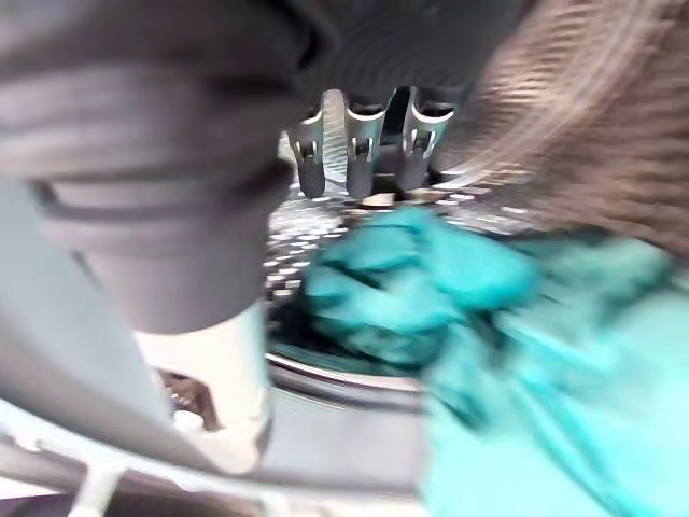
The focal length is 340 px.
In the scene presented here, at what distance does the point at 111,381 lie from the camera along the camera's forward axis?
135mm

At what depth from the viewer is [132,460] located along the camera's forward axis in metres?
0.145

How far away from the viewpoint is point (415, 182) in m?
0.171

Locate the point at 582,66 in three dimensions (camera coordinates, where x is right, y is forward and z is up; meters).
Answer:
(0.102, 0.136, 0.083)

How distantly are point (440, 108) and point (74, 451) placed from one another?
0.667 feet

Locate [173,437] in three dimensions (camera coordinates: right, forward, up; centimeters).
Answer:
(-6.4, 14.1, -6.7)

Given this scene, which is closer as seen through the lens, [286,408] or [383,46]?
[383,46]

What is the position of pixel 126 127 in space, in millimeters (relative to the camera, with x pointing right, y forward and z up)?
(-25, 42, 18)

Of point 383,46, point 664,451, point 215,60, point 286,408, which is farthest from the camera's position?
point 286,408

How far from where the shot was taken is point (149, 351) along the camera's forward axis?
6.0 cm

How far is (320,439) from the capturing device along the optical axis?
163 mm

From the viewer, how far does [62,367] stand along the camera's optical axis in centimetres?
13.1

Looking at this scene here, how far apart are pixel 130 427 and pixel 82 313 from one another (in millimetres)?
52

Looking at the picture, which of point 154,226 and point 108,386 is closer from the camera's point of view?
point 154,226

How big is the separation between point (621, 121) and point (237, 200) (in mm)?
169

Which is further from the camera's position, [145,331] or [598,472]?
[598,472]

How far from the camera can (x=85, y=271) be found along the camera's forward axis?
0.394ft

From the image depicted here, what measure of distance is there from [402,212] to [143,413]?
14.8cm

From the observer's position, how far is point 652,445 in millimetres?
112

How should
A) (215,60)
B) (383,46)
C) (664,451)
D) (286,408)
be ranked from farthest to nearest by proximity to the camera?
(286,408)
(664,451)
(383,46)
(215,60)

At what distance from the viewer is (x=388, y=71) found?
0.221 feet

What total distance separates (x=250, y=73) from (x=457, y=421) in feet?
0.459
